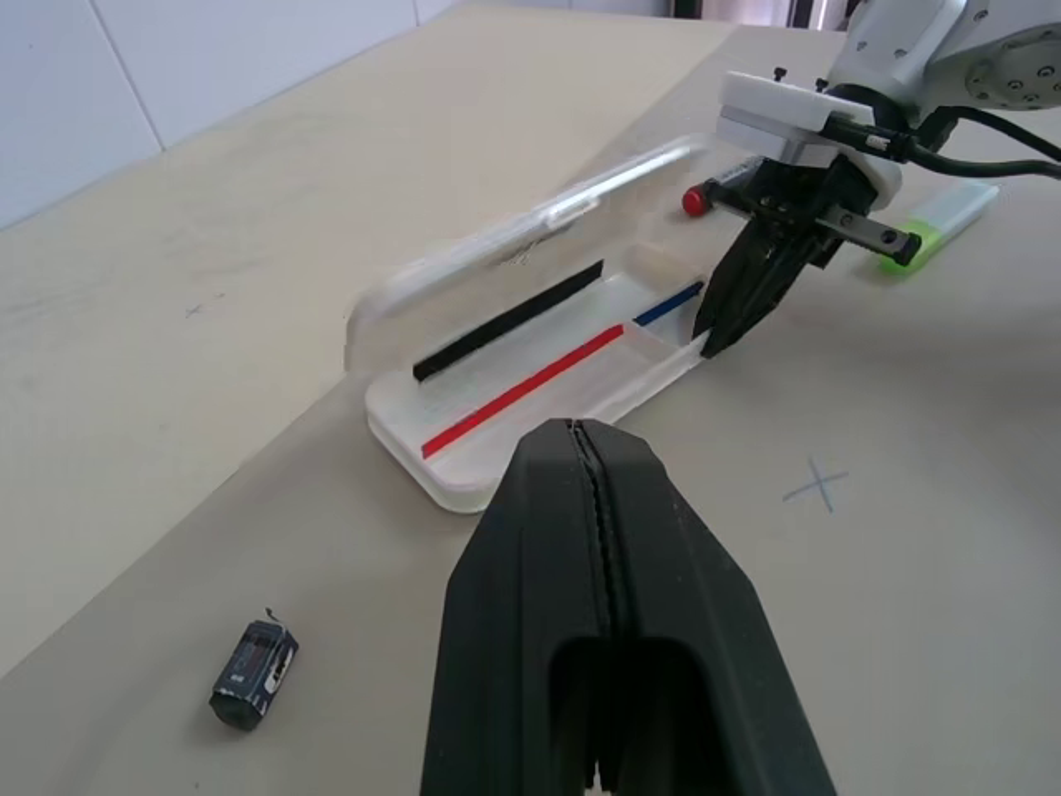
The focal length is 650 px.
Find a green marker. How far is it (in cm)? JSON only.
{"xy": [937, 219], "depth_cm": 42.1}
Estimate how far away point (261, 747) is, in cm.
22.7
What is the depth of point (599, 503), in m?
0.072
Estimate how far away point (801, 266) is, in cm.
33.5
